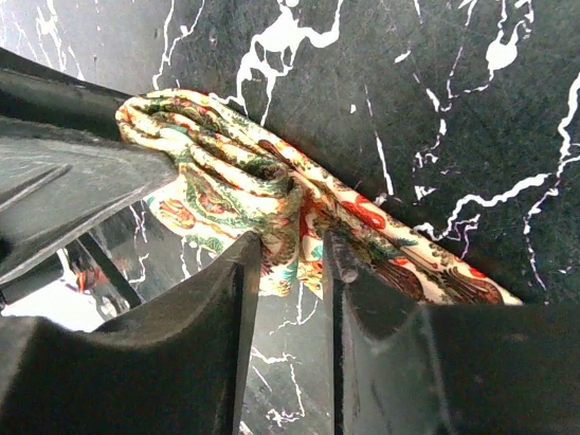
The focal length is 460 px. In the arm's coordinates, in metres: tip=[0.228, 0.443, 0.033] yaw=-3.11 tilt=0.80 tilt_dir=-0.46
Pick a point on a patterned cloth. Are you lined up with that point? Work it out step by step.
Patterned cloth: pixel (248, 186)
Where the gripper would land if lowered straight down: (295, 235)
Error right in the image ≈ -0.013 m
Error up in the image ≈ 0.016 m
Image right, in the arm's axes = (cos(yaw), sin(yaw)) = (cos(-3.11), sin(-3.11)) = (-1.000, -0.032)
Image up, in the arm's axes = (-sin(yaw), cos(yaw)) = (0.032, -1.000)
Move = error right * image right + error up * image up = -0.013 * (-1.000, -0.032) + 0.016 * (0.032, -1.000) = (0.014, -0.016) m
Target = tip + move = (0.228, 0.443) + (0.014, -0.016) = (0.242, 0.427) m
Length of the move = sqrt(0.014^2 + (-0.016)^2) = 0.021 m
Lined up (within 0.02 m)? 0.021 >= 0.02, so no
